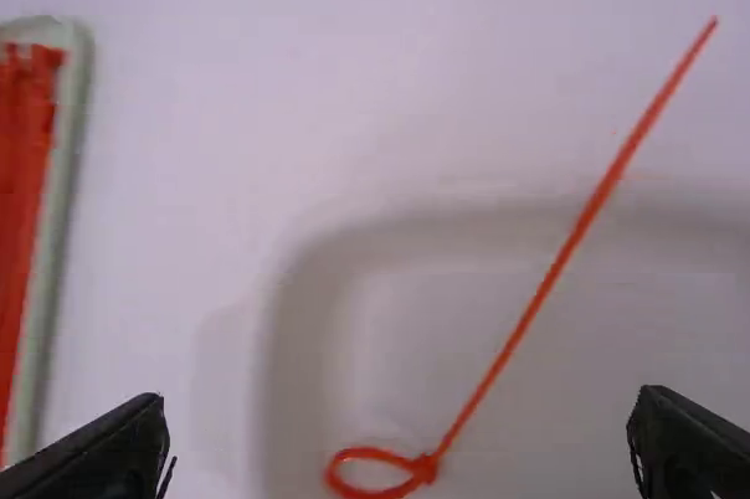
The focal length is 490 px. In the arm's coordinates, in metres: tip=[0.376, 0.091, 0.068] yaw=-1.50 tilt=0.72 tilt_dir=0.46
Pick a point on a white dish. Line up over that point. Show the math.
White dish: at (287, 307)
Where the gripper would land: (483, 379)
Offset right in the image: about -0.066 m
Offset up in the image: about 0.027 m
Image right, in the arm's axes = (cos(yaw), sin(yaw)) = (cos(-1.50), sin(-1.50)) = (0.071, -0.997)
Image up, in the arm's axes = (-sin(yaw), cos(yaw)) = (0.997, 0.071)
Move = offset right * image right + offset up * image up = -0.066 * (0.071, -0.997) + 0.027 * (0.997, 0.071) = (0.022, 0.068) m
Target = tip + move = (0.376, 0.091) + (0.022, 0.068) = (0.398, 0.159) m
Distance to move = sqrt(0.022^2 + 0.068^2) = 0.071 m
Lined up to begin with (within 0.02 m)? 0.071 >= 0.02, so no
